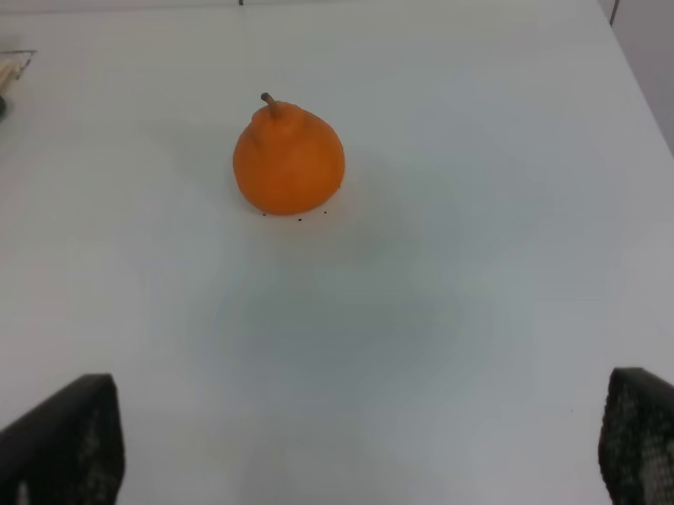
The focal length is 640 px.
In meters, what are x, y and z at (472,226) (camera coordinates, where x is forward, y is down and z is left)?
(0.483, -0.020, -0.100)

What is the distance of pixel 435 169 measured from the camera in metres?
0.527

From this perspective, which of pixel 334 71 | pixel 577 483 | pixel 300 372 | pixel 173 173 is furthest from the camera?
pixel 334 71

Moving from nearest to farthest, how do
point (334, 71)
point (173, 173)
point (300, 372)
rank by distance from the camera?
point (300, 372), point (173, 173), point (334, 71)

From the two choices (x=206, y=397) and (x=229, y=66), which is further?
(x=229, y=66)

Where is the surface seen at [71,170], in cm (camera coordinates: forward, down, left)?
(53.8, -6.9, 22.3)

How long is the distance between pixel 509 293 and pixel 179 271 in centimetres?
23.3

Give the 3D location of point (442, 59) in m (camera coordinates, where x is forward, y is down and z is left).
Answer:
(0.636, -0.192, -0.102)

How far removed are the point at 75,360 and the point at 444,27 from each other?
48.8 cm

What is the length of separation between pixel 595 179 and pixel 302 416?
0.992 feet

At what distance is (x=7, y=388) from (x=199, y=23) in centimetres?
43.8

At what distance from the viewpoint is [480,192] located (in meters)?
0.508

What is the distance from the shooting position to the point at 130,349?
421 mm

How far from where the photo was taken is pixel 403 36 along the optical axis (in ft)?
2.185

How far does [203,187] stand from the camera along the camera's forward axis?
0.522 m

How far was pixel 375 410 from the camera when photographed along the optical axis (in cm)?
38.7

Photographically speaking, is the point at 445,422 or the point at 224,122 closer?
the point at 445,422

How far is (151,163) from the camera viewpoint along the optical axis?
21.36 inches

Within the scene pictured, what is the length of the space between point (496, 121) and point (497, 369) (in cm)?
25.3

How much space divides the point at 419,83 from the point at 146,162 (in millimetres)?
261

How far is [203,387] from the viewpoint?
401 millimetres

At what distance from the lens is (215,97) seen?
604mm

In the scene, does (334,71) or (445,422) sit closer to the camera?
(445,422)
